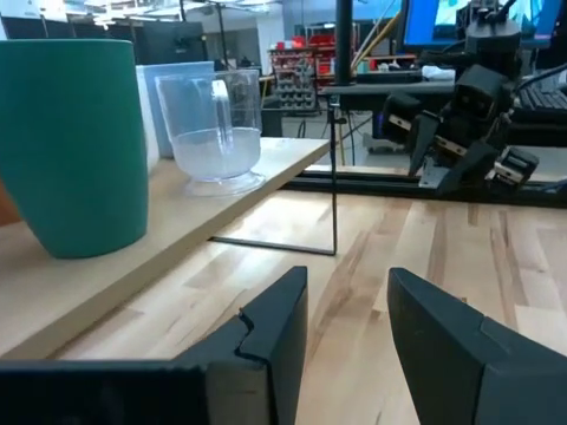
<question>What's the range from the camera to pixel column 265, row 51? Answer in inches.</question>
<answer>about 186.8 in</answer>
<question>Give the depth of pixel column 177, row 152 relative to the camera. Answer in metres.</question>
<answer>about 0.281 m</answer>
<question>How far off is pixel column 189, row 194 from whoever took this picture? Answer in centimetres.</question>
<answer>about 28.8 cm</answer>
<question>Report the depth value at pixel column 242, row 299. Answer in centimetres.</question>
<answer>about 40.7 cm</answer>
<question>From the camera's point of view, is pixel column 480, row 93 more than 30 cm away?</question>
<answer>yep</answer>
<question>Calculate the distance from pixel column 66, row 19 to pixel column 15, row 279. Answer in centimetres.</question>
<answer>about 519.4 cm</answer>
